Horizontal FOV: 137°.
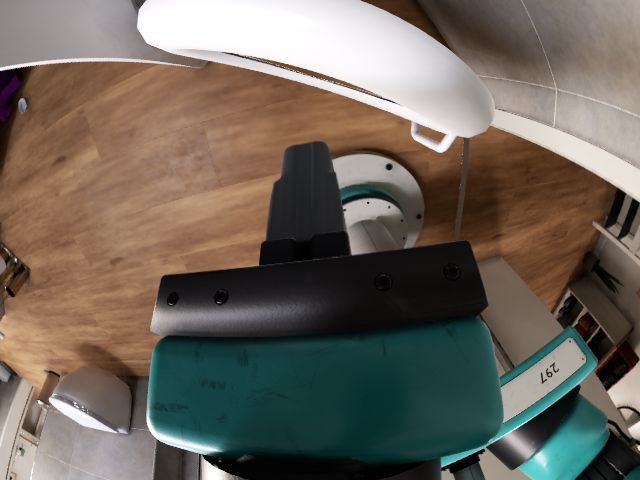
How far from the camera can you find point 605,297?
4.487 feet

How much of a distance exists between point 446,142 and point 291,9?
30.0 cm

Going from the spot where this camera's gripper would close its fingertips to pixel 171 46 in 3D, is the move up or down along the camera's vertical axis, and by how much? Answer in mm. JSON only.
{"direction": "up", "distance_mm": 139}

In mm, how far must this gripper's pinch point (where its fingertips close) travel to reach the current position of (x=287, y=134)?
721

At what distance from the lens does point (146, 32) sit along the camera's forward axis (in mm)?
148

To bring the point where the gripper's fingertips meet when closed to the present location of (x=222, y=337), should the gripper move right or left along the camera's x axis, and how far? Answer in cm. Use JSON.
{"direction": "left", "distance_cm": 2.3}

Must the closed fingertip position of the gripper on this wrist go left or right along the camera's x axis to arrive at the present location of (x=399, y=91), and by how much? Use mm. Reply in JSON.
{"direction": "right", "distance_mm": 55}

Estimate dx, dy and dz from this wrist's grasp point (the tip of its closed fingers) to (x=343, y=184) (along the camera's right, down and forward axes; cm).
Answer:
(7.9, -14.7, 72.5)

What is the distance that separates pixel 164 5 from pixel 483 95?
0.796 ft

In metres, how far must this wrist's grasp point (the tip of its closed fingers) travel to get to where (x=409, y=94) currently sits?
0.092

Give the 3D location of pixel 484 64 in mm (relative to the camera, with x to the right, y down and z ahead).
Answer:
(494, -528, 577)

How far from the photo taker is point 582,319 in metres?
1.473

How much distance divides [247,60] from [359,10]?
36.5 cm

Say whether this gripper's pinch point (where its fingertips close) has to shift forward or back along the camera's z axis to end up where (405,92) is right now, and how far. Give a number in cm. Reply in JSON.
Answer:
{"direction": "forward", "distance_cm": 2.3}

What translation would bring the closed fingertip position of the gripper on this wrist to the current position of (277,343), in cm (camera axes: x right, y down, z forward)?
(-0.7, 5.7, -6.7)

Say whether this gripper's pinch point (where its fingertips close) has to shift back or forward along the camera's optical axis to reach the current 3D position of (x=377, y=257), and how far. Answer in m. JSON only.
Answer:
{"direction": "back", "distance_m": 0.060}

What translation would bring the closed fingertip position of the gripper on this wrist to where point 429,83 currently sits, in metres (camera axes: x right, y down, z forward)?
(0.072, -0.067, 0.012)

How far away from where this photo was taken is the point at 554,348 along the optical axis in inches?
9.73

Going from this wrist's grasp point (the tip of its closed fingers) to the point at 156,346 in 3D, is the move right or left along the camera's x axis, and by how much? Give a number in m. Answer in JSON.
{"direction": "left", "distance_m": 0.044}

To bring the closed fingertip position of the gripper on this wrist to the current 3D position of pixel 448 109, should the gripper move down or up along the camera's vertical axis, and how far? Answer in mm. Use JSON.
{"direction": "up", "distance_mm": 64}
